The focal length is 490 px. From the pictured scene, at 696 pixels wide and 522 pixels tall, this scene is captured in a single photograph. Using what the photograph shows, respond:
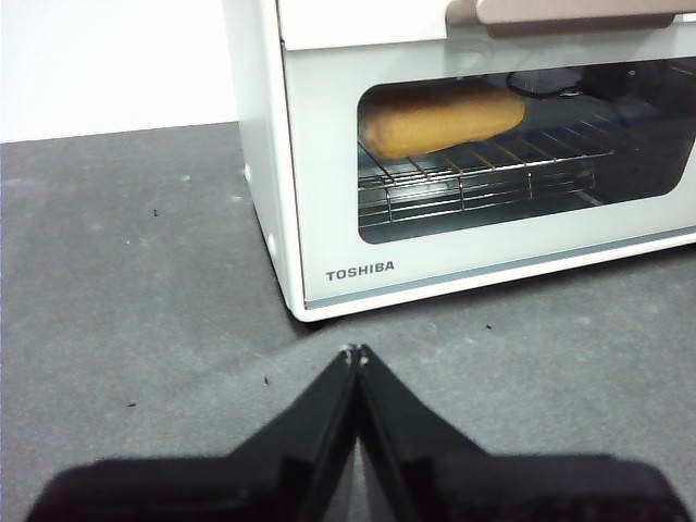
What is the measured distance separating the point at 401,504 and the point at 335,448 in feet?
0.064

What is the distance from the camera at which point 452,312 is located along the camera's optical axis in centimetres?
33.8

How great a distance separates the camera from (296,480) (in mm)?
62

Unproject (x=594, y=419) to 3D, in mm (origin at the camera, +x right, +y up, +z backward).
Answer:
(126, -84, -263)

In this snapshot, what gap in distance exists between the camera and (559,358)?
0.301 m

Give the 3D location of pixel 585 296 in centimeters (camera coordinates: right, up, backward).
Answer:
(16.3, -2.5, -35.2)

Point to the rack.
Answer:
[479,175]

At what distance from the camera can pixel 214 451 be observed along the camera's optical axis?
0.818ft

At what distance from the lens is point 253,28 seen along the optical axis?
22.9cm

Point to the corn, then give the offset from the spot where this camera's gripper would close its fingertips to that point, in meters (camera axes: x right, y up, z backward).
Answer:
(440, 121), offset (0.048, 0.110, -0.160)

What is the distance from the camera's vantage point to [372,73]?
23.0 cm

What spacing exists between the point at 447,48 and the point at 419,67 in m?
0.016

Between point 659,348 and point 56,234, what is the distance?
47.1 cm

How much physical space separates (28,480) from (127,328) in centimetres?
10.9

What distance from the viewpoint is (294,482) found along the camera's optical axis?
61 millimetres

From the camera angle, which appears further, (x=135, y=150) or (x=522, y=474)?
(x=135, y=150)

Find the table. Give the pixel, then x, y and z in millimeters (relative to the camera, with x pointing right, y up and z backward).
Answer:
[132, 327], at (-147, -44, -326)

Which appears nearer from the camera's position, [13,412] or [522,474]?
[522,474]

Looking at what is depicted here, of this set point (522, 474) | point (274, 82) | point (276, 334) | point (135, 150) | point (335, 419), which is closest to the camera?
point (522, 474)

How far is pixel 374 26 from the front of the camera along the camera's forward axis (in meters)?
0.217
